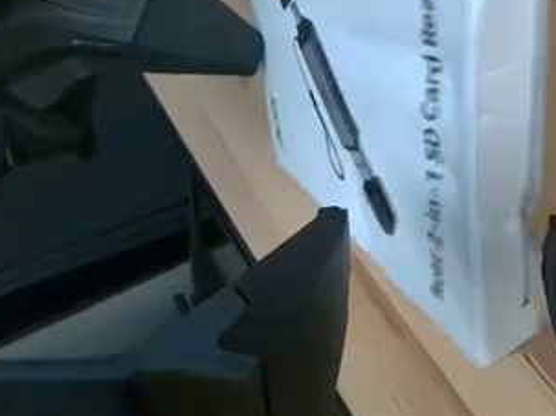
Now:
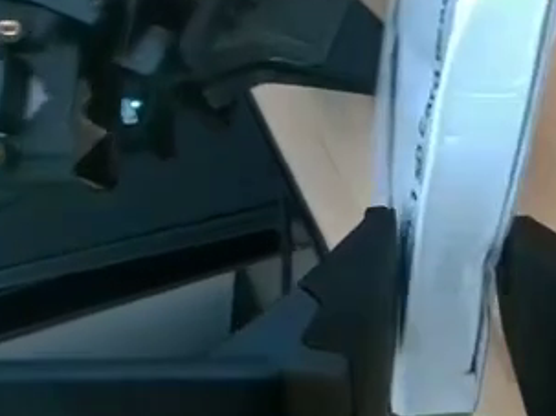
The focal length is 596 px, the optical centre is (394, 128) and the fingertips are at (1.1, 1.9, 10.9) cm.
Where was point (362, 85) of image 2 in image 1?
[208, 64]
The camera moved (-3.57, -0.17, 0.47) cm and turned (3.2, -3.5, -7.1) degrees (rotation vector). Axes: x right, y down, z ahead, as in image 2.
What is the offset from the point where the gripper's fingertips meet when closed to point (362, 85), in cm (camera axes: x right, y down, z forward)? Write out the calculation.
Match in image 1: (208, 64)
Lens distortion: small
Corrected for the turn = (208, 64) rotated by (-3.2, 3.5, 7.1) degrees = (255, 78)
Disparity in x = 255 − 362 = -107 px
Pixels from centre = 255 − 394 = -139 px
Depth = (focal length × move right − pixels from centre × move ahead) / disparity = (596 × (-3.57) − (-139) × 0.47) / (-107) = (-2127.72 − (-65.33)) / (-107) = -2062.39 / (-107) = 19.3 cm
Right of the camera = (x − centre x) × depth / focal length = (362 − 394) × 19.3 / 596 = -1.0 cm
Down from the camera = (y − centre y) × depth / focal length = (85 − 128) × 19.3 / 596 = -1.4 cm
Offset = (right, down, depth) − fingertips = (-1.0, -1.4, 19.3) − (1.1, 1.9, 10.9) = (-2.1, -3.3, 8.4) cm
Between the fingers? no
